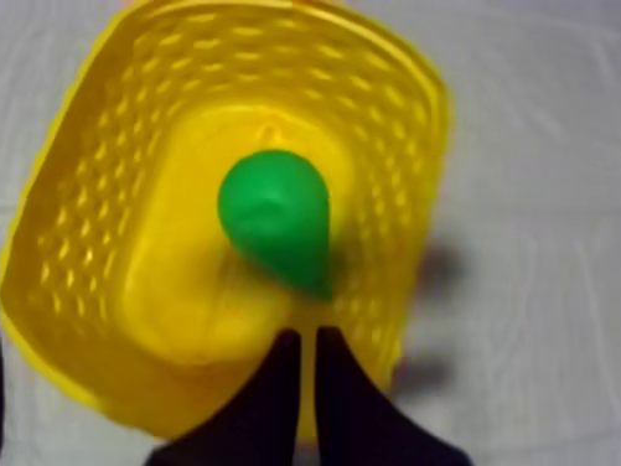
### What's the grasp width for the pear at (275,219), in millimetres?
About 59 mm, judging by the image.

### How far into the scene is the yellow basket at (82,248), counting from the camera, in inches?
Approximately 9.5 in.

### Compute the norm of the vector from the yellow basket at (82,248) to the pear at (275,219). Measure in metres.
About 0.110 m, straight-line.

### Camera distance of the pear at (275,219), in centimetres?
The depth is 25.5 cm.

